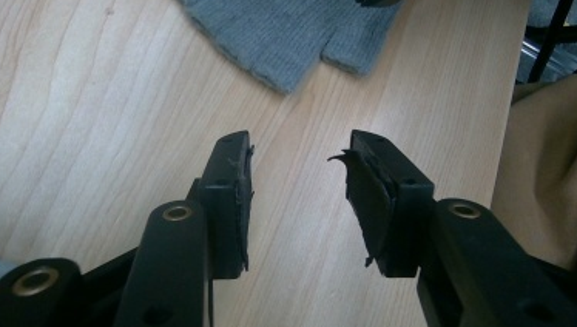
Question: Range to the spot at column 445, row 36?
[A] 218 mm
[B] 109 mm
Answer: [A]

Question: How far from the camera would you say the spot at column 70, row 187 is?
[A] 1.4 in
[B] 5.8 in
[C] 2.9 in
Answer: [B]

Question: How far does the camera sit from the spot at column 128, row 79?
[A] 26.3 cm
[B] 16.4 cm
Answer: [B]

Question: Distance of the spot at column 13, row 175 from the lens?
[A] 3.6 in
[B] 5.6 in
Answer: [B]

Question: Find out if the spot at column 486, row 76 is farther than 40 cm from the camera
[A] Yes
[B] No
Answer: [B]

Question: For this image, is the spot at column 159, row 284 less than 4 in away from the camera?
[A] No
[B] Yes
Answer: [B]

